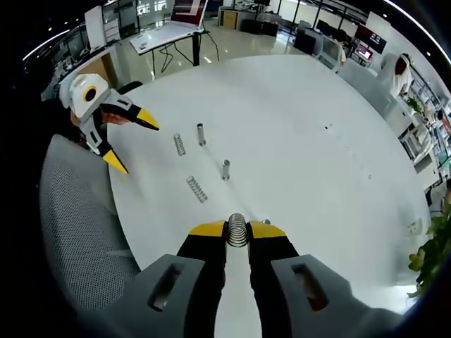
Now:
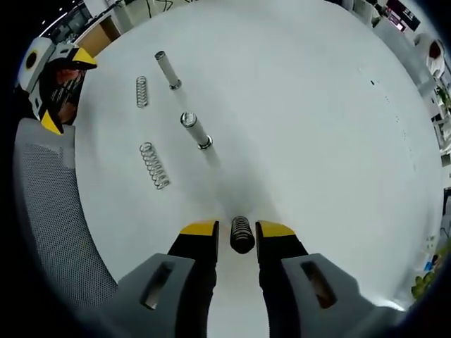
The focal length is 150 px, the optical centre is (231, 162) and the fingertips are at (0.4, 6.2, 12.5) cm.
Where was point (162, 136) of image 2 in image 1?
[199, 173]
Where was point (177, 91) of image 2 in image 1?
[203, 146]
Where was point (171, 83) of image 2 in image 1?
[200, 141]
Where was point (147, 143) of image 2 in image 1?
[191, 176]
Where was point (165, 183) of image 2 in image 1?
[205, 199]
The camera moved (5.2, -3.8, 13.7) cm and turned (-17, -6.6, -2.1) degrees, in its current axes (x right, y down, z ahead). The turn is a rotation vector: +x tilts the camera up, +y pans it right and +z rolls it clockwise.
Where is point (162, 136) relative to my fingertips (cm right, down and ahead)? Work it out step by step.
Same point in image 1: (199, 173)
Lens distortion: too large to triangulate
Estimated depth ~ 16.1 cm
Right of the camera ~ -8.1 cm
Down from the camera ~ -3.1 cm
From the fingertips = (right, down, depth) - fingertips = (-8.1, -3.1, 16.1) - (0.4, 6.2, 12.5) = (-8.5, -9.3, 3.6) cm
Between the fingers? no
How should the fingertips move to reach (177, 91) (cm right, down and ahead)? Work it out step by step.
Same point in image 1: (203, 146)
Lens distortion: too large to triangulate
Estimated depth ~ 17.7 cm
Right of the camera ~ -7.3 cm
Down from the camera ~ -9.7 cm
From the fingertips = (right, down, depth) - fingertips = (-7.3, -9.7, 17.7) - (0.4, 6.2, 12.5) = (-7.7, -15.9, 5.2) cm
Between the fingers? no
